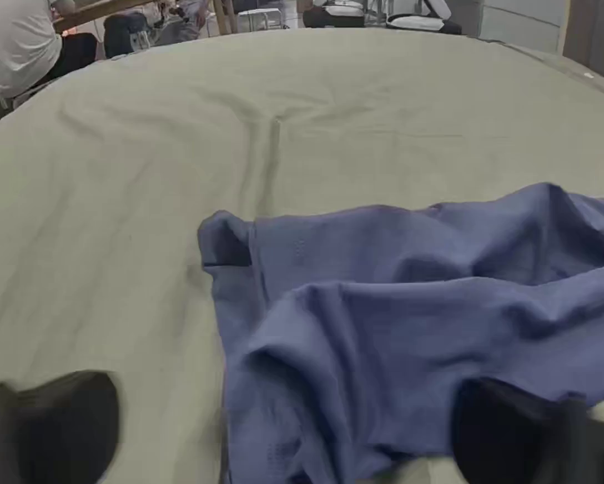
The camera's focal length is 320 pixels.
Operator: Could you estimate how far pixel (151, 372) is from the camera, in inches?
Robot: 5.3
Operator: Would you say pixel (165, 168) is behind pixel (238, 9), depth-wise, from the camera's view?
Robot: no
Operator: Distance between pixel (165, 168) and pixel (278, 243) please
Measure in inches.
Robot: 7.1
Operator: How far apart are pixel (238, 9) and pixel (155, 140) in real space, point to point, in inches?
Robot: 309.8
